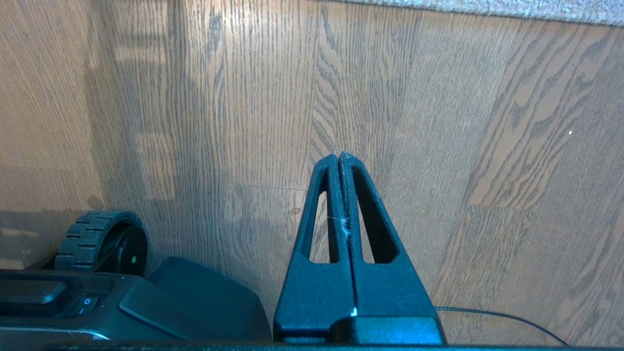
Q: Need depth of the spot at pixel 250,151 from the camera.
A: 476 millimetres
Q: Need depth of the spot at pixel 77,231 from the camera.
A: 432 millimetres
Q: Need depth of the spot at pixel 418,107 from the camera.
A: 437 millimetres
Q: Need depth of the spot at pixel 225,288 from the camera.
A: 517 millimetres
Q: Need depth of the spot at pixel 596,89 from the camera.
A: 423 millimetres
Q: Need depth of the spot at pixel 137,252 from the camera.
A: 501 millimetres
